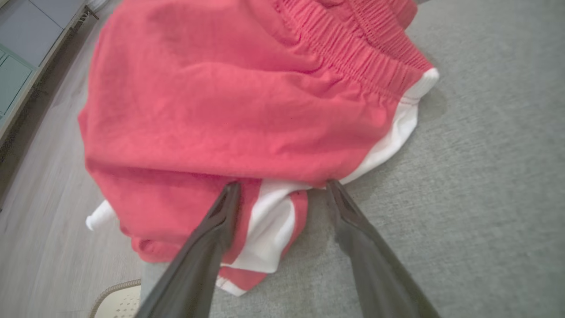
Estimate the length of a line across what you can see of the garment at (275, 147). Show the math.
Real size: about 15.8 cm
Opposite edges: (84, 147), (400, 147)
Size in the image = 400 - 84 = 316 px
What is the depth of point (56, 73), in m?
1.74
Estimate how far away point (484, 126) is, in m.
0.10
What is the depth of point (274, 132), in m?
0.10
